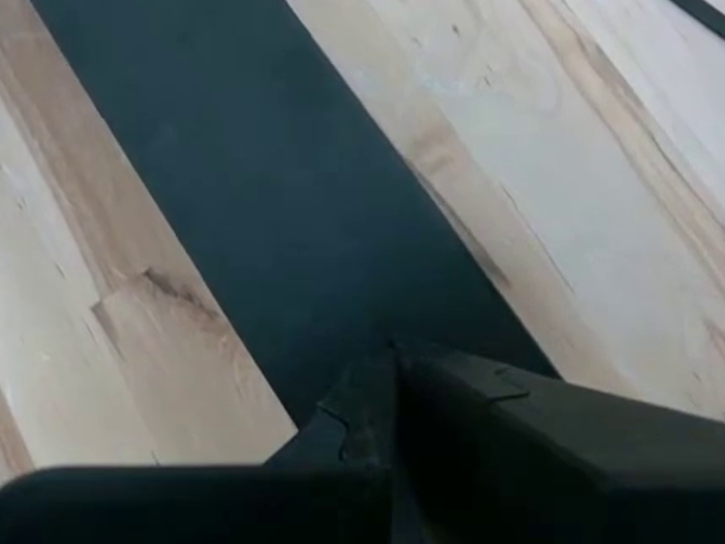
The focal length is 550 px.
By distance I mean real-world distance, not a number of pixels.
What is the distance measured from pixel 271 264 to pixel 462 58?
0.085 m

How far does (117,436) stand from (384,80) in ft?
0.469

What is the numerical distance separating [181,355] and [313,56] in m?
0.104

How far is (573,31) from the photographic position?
15.9 centimetres

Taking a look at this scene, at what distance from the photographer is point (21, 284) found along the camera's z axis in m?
0.187

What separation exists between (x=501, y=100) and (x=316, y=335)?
88 mm

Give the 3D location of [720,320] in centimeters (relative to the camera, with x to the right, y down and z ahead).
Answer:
(9.5, 1.3, 14.8)

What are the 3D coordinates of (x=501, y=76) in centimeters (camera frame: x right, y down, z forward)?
(4.1, -5.8, 16.2)

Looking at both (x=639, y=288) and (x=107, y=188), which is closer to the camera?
(x=639, y=288)

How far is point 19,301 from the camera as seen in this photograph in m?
0.186

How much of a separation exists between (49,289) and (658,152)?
196 millimetres

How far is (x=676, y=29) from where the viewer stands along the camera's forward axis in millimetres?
154

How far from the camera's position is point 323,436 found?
0.198ft

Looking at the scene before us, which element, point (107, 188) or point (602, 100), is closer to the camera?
point (602, 100)

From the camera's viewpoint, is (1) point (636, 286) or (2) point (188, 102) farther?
(2) point (188, 102)

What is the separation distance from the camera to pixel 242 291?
171 mm

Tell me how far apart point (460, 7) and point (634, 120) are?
6.1cm

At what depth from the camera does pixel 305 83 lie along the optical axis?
6.72 inches

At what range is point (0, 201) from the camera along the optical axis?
7.49 inches

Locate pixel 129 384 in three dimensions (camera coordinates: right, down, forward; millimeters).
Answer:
(-77, 37, 177)

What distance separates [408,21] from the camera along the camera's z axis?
16.8 cm
